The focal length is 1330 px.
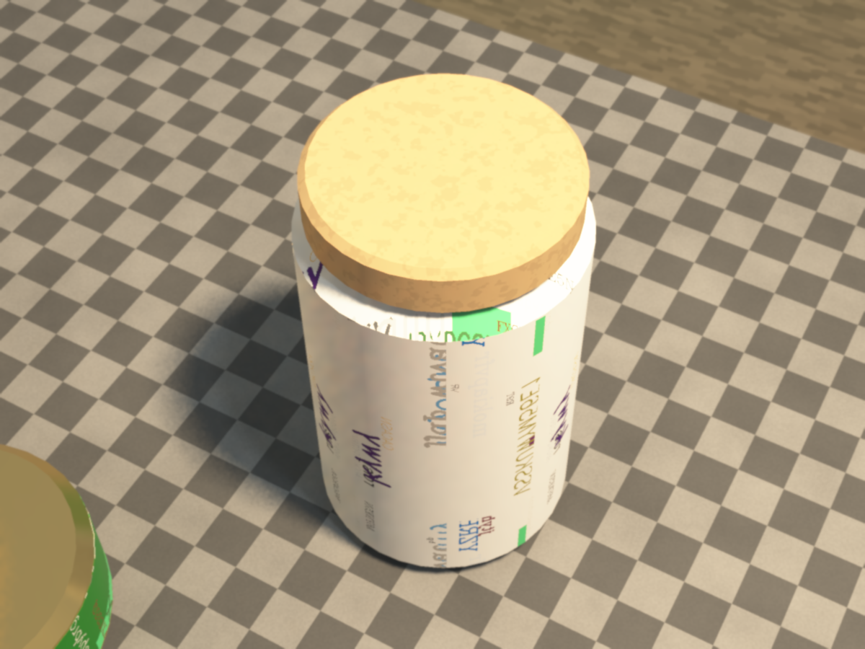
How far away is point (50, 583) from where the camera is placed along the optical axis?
0.357 metres

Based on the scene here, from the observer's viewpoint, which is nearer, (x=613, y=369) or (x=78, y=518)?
(x=78, y=518)

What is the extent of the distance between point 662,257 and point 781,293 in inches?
1.70

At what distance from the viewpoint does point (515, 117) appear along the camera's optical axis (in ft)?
1.073

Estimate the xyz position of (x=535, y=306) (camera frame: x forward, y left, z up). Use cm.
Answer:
(31.3, -2.4, 0.4)

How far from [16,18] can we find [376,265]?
1.091ft

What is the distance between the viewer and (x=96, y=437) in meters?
0.429

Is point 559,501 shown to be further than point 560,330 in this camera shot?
Yes

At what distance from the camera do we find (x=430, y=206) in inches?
12.14

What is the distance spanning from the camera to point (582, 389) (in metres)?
0.439

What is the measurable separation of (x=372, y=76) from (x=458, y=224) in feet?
0.815

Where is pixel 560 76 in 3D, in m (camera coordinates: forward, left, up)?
(0.538, -0.052, 0.100)

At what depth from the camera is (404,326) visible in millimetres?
309

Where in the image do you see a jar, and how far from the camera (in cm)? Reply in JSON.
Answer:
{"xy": [443, 311], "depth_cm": 30.5}

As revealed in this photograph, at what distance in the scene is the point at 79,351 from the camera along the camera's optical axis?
1.480 feet

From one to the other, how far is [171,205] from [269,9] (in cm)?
11.9

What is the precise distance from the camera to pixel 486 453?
348 millimetres

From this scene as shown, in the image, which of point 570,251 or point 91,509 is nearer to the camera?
point 570,251
